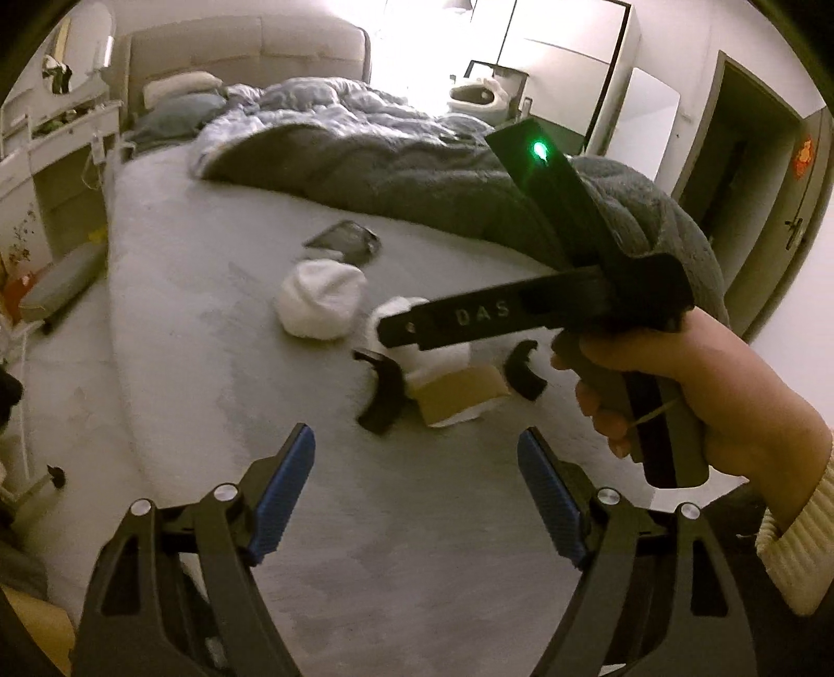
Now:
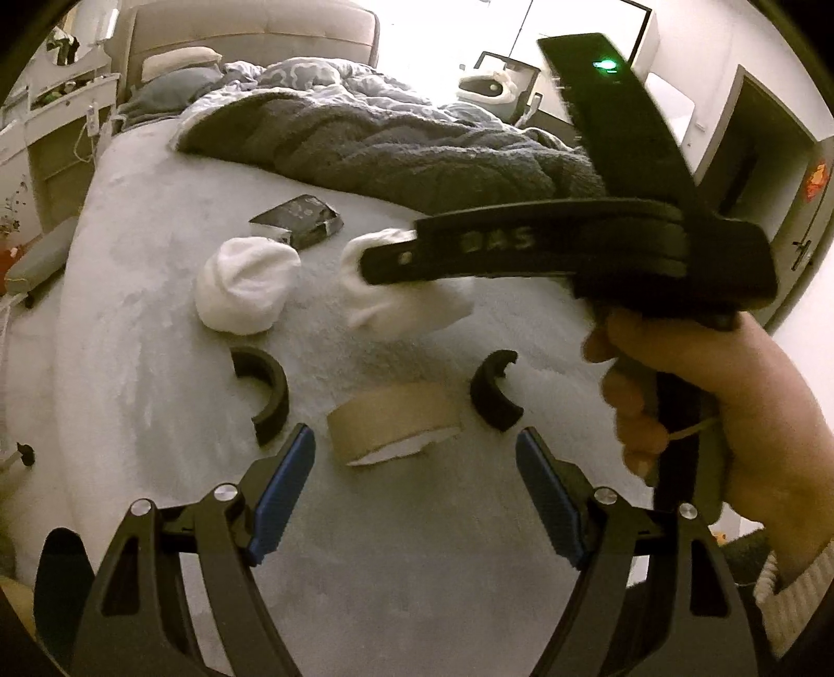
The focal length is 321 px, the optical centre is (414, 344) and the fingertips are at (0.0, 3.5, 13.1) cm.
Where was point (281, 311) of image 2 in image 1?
[354, 320]
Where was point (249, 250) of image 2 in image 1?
[327, 271]
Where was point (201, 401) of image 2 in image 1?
[301, 396]
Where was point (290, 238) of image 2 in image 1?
[343, 259]
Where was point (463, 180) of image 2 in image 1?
[478, 202]
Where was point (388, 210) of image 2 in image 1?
[417, 231]
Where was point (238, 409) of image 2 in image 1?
[336, 399]
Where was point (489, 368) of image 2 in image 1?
[518, 353]
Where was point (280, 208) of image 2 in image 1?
[328, 233]
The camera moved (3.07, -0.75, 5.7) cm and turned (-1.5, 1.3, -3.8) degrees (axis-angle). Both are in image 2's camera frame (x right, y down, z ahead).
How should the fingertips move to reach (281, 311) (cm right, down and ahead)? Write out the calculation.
In image 1: (354, 320)
Lens distortion: too large to triangulate
Depth by eye ≈ 17.9 cm
Right of the camera ≈ -7.9 cm
Down from the camera ≈ -2.0 cm
Offset = (right, down, depth) - fingertips = (-7.9, -2.0, 17.9) - (0.0, 3.5, 13.1) = (-7.9, -5.5, 4.8) cm
Would the fingertips close on that exact spot? no
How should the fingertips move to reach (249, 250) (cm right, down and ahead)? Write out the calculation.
In image 1: (327, 271)
Lens distortion: too large to triangulate
Depth by eye ≈ 16.1 cm
Right of the camera ≈ -9.4 cm
Down from the camera ≈ -5.4 cm
Offset = (right, down, depth) - fingertips = (-9.4, -5.4, 16.1) - (0.0, 3.5, 13.1) = (-9.4, -8.9, 3.0) cm
Would the fingertips close on that exact spot? no
